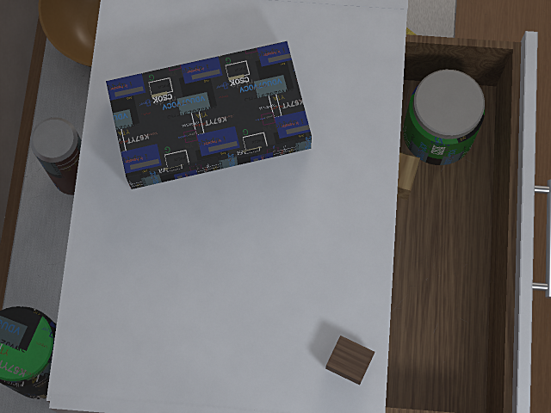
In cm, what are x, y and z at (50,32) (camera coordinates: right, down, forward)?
(-27.4, -21.3, 140.7)

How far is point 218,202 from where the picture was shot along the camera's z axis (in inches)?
42.59

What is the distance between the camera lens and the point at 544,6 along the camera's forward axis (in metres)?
2.39

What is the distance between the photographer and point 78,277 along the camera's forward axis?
1064 millimetres

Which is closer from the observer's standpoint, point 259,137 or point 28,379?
point 259,137

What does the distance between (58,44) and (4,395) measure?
42.4 centimetres

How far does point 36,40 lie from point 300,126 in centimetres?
144.5

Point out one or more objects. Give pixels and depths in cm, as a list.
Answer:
- can (58,151): 126.9 cm

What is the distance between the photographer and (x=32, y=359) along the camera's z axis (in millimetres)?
1203

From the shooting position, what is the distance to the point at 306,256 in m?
1.07

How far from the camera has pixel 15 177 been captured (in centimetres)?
230.2

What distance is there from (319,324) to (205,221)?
14.4cm

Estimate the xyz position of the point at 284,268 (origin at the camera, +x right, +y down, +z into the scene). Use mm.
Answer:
(8, 57, 1064)

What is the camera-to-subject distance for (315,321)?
104.9 centimetres

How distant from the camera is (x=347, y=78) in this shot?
3.658 feet

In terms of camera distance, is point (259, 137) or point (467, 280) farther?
point (467, 280)

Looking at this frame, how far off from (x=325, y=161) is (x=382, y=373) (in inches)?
8.15

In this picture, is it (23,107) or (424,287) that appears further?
(23,107)
